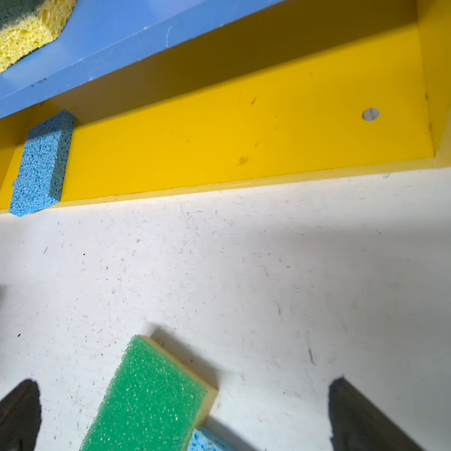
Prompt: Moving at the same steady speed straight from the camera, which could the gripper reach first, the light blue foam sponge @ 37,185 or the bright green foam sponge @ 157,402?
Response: the bright green foam sponge

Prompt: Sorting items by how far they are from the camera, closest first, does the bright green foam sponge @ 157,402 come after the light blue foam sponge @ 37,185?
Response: no

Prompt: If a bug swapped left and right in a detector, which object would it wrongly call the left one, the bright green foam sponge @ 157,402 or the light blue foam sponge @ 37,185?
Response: the bright green foam sponge

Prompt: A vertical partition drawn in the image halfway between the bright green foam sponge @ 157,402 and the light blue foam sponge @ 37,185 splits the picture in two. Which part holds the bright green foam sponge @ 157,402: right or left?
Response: right

